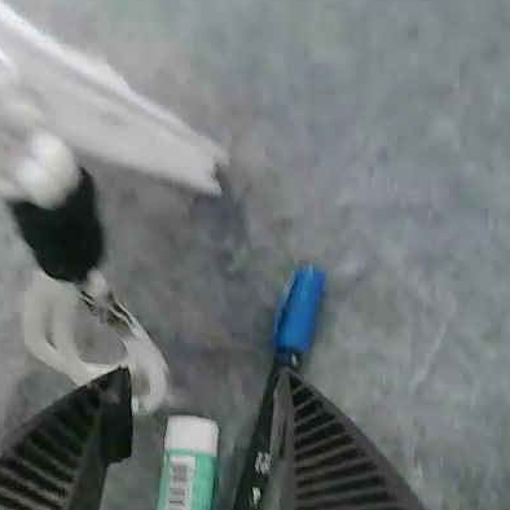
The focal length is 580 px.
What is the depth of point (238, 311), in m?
0.26
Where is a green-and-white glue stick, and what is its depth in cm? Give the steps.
Pixel: (189, 491)
Edges: (159, 497), (213, 502)
Span in pixels = √((213 - 159)² + (502 - 497)²) = 54 px
Real span ≈ 1.9 cm
Depth = focal length · real span / span in pixels = 580 · 1.9 / 54 = 20.4 cm
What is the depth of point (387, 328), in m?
0.25
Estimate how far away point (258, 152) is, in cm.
29.9
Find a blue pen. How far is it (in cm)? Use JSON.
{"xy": [299, 312], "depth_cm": 24.4}
